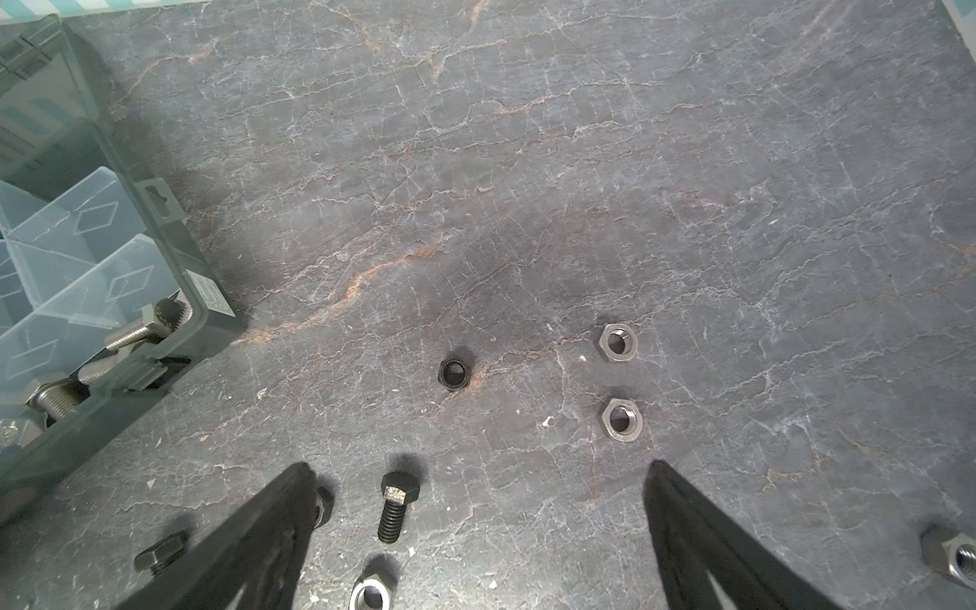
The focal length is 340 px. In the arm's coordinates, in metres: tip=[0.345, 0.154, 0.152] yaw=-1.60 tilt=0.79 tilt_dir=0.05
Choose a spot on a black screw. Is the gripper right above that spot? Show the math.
Black screw: at (401, 486)
Where the gripper would land: (493, 443)
Error right in the image ≈ -0.054 m
Error up in the image ≈ -0.021 m
Image right, in the arm's axes = (cos(yaw), sin(yaw)) = (cos(-1.60), sin(-1.60)) = (-0.029, -1.000)
Image up, in the arm's axes = (-sin(yaw), cos(yaw)) = (1.000, -0.029)
Move = error right × image right + error up × image up = -0.054 × (-0.029, -1.000) + (-0.021) × (1.000, -0.029) = (-0.019, 0.055) m
Target = tip + move = (0.345, 0.154) + (-0.019, 0.055) = (0.326, 0.209) m
Distance to move = √((-0.019)² + 0.055²) = 0.058 m
Lined up (within 0.02 m)? 0.058 ≥ 0.02, so no
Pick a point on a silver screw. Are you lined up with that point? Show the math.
Silver screw: at (157, 321)
Where the gripper would land: (493, 443)
Error right in the image ≈ -0.229 m
Error up in the image ≈ 0.076 m
Image right, in the arm's axes = (cos(yaw), sin(yaw)) = (cos(-1.60), sin(-1.60)) = (-0.029, -1.000)
Image up, in the arm's axes = (-sin(yaw), cos(yaw)) = (1.000, -0.029)
Move = error right × image right + error up × image up = -0.229 × (-0.029, -1.000) + 0.076 × (1.000, -0.029) = (0.083, 0.227) m
Target = tip + move = (0.345, 0.154) + (0.083, 0.227) = (0.428, 0.381) m
Distance to move = √(0.083² + 0.227²) = 0.242 m
Lined up (within 0.02 m)? 0.242 ≥ 0.02, so no
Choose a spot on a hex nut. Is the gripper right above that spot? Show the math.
Hex nut: at (625, 435)
Where the gripper would land: (493, 443)
Error right in the image ≈ 0.083 m
Error up in the image ≈ 0.005 m
Image right, in the arm's axes = (cos(yaw), sin(yaw)) = (cos(-1.60), sin(-1.60)) = (-0.029, -1.000)
Image up, in the arm's axes = (-sin(yaw), cos(yaw)) = (1.000, -0.029)
Move = error right × image right + error up × image up = 0.083 × (-0.029, -1.000) + 0.005 × (1.000, -0.029) = (0.003, -0.083) m
Target = tip + move = (0.345, 0.154) + (0.003, -0.083) = (0.348, 0.071) m
Distance to move = √(0.003² + (-0.083)²) = 0.083 m
Lined up (within 0.02 m)? 0.083 ≥ 0.02, so no
